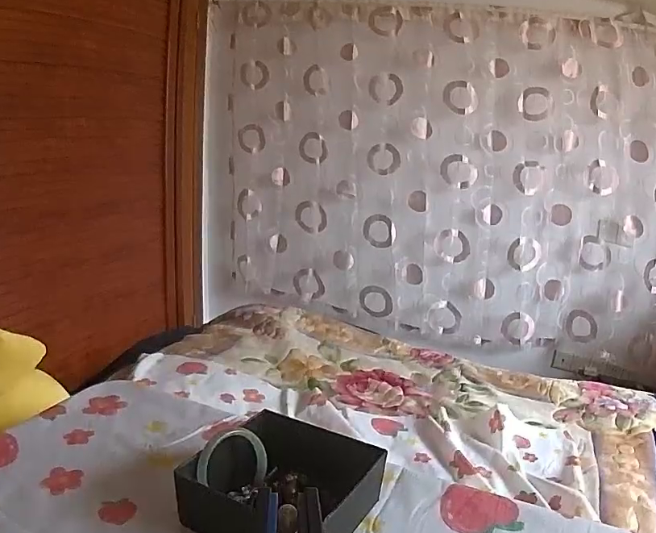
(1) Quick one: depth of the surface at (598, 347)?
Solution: about 1.913 m
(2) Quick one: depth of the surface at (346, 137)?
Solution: about 2.192 m
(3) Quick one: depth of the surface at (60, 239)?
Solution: about 1.050 m
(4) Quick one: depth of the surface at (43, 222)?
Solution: about 0.998 m
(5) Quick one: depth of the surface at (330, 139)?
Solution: about 2.218 m
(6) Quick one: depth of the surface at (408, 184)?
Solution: about 2.136 m
